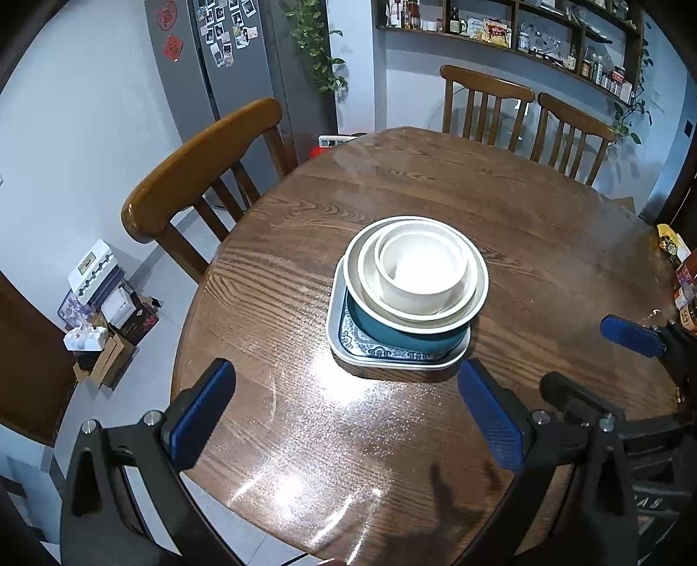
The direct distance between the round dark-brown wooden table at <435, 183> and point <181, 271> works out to 154 centimeters.
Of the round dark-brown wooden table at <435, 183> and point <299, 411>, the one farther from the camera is the round dark-brown wooden table at <435, 183>.
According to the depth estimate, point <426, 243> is 25 centimeters from the camera.
